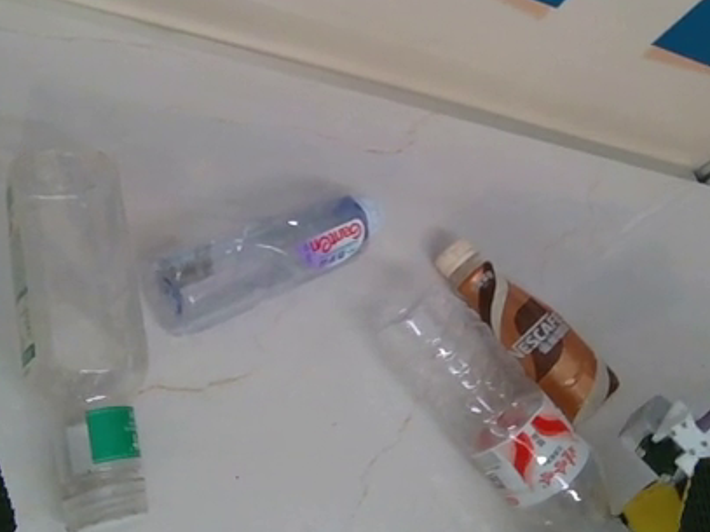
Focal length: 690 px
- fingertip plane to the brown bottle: 0.365 meters
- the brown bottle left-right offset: 0.144 meters right
